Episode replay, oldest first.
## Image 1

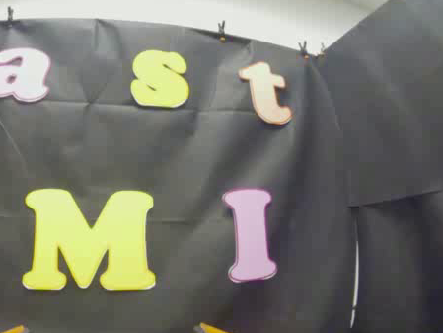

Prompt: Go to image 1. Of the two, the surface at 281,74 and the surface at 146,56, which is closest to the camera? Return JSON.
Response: {"answer": "surface at 146,56"}

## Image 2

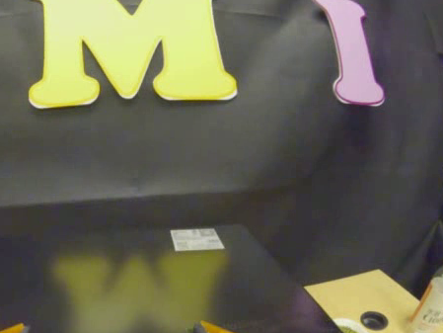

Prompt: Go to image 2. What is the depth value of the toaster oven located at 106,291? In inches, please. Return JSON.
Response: {"answer_in": 8.3}

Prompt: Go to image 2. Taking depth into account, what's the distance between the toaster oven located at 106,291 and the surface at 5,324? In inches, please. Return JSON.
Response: {"answer_in": 3.2}

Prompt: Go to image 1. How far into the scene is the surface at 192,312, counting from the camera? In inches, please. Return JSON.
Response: {"answer_in": 30.5}

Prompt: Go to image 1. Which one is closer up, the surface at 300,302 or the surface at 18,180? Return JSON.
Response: {"answer": "surface at 18,180"}

